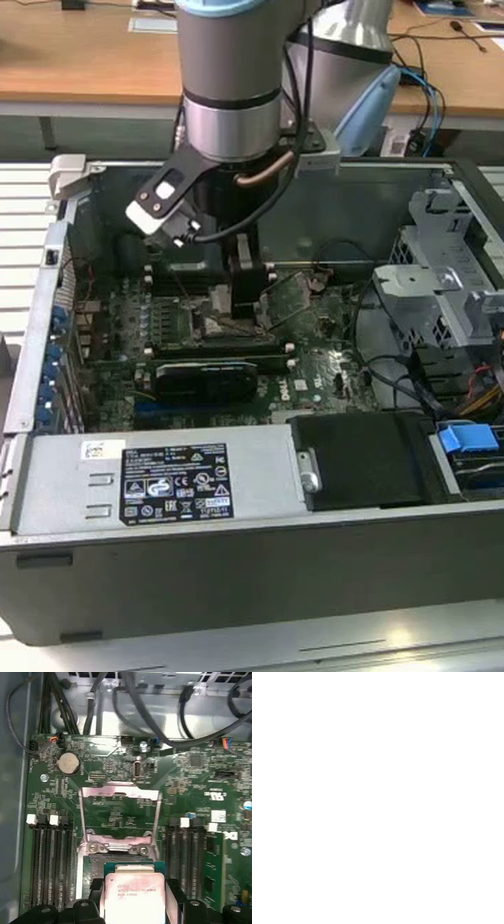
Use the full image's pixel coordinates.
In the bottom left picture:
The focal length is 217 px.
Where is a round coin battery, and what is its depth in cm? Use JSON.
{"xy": [68, 763], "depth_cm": 20.4}
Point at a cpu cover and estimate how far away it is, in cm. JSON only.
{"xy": [119, 791], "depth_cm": 20.6}
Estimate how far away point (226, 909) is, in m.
0.105
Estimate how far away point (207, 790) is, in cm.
20.7
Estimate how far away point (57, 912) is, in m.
0.106
